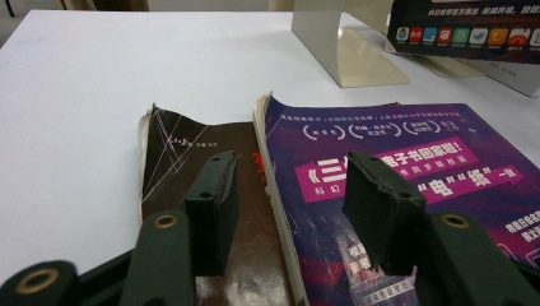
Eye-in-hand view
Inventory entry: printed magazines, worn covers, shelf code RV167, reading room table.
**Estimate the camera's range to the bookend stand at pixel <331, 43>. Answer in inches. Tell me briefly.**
Depth: 10.3 inches.

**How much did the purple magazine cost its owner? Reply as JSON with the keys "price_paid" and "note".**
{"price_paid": null, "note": "The photo can't show what the owner paid for it."}

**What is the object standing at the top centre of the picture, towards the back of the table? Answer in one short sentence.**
It is a plain, pale bent-plate stand that looks like a bookend.

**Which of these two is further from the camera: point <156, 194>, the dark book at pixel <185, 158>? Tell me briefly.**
The dark book at pixel <185, 158> sits farther back.

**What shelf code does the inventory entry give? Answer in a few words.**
RV167

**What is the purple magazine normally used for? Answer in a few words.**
Reading

